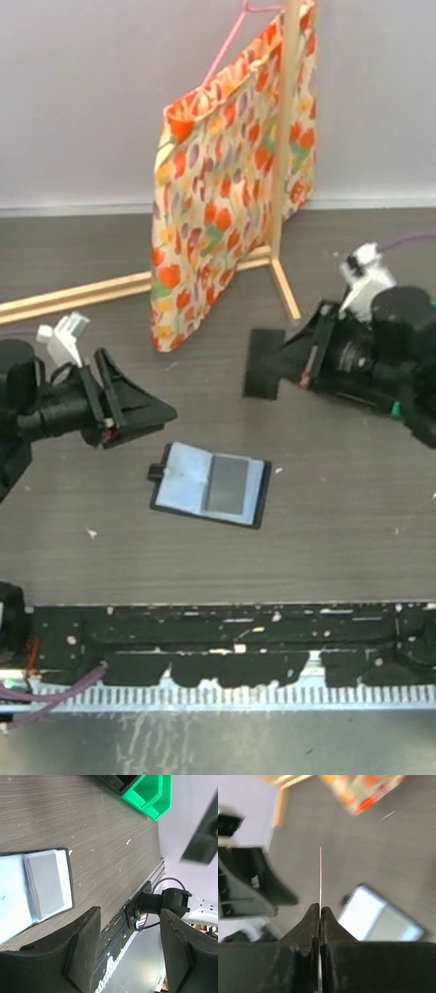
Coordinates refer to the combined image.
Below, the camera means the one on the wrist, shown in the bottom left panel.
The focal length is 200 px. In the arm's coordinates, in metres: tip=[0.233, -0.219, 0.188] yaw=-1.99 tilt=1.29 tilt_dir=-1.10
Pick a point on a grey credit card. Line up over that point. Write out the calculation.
Grey credit card: pixel (45, 886)
Where the gripper would land: (0, 899)
Gap right in the image ≈ 0.063 m
Gap up in the image ≈ 0.013 m
Image right, in the arm's axes = (cos(yaw), sin(yaw)) = (cos(-1.99), sin(-1.99)) = (-0.407, -0.913)
Image up, in the arm's axes = (-sin(yaw), cos(yaw)) = (0.913, -0.407)
Move = gap right * image right + gap up * image up = 0.063 * (-0.407, -0.913) + 0.013 * (0.913, -0.407) = (-0.014, -0.063) m
Goal = tip + move = (0.233, -0.219) + (-0.014, -0.063) = (0.219, -0.282) m
Length of the move = sqrt((-0.014)^2 + (-0.063)^2) = 0.065 m
Lined up before moving (within 0.02 m)? 0.065 >= 0.02, so no
